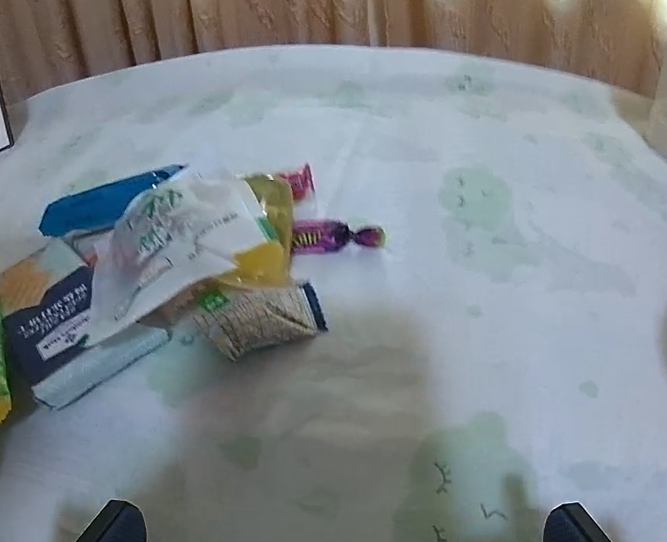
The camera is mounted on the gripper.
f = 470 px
Input: Can you tell how far point (39, 413) is from the camera?
Output: Roughly 161 millimetres
Input: Check which of point (504, 519) and point (336, 297) is farther from the camera.
Output: Point (336, 297)
Input: distance from point (533, 89) to point (336, 297)?
Output: Roughly 346 millimetres
Input: What's the range from the camera to point (351, 440)?
Output: Roughly 146 millimetres
Input: From where this photo was taken, how far away is point (389, 103)?
Output: Roughly 387 millimetres
Input: I want to know how far point (533, 89) is from the camera.
Output: Roughly 412 millimetres
